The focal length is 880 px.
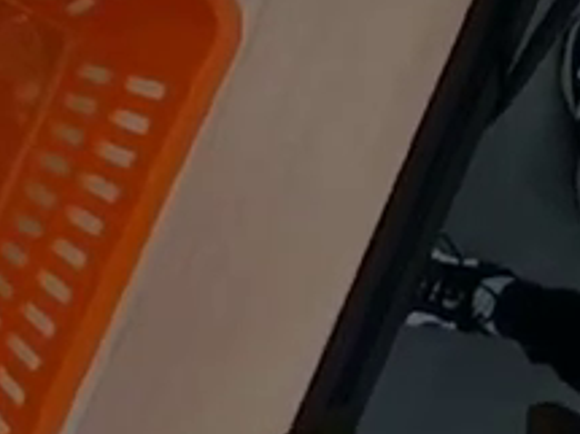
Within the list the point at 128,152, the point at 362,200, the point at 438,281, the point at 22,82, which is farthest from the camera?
the point at 438,281

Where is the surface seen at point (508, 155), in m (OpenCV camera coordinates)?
(0.309, -0.087, 1.221)

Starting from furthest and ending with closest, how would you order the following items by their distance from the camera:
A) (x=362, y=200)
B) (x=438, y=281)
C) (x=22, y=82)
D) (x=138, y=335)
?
(x=438, y=281)
(x=362, y=200)
(x=138, y=335)
(x=22, y=82)

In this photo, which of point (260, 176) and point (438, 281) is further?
point (438, 281)

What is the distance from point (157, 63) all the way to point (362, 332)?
0.112m

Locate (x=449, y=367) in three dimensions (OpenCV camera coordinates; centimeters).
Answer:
(23.5, 22.2, 125.5)

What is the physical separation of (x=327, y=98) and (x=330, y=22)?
0.019 m

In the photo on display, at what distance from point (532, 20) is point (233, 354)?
12.9cm

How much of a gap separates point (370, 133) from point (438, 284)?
96.6cm

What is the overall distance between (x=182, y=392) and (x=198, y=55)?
4.02 inches

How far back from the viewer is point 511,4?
0.253m

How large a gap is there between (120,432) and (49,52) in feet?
0.308

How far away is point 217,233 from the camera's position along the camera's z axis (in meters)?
0.227

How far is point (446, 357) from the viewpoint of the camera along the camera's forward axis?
1249 millimetres

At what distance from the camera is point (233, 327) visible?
233 millimetres

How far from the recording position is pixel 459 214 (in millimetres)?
1200

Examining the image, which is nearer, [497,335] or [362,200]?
[362,200]

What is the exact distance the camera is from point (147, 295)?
221 millimetres

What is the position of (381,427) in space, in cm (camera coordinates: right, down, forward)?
(13.2, 29.9, 121.9)

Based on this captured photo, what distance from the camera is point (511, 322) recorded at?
3.770 ft

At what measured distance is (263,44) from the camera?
22.5cm

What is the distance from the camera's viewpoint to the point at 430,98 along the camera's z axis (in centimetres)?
24.9

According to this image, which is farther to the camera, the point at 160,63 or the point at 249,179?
the point at 249,179
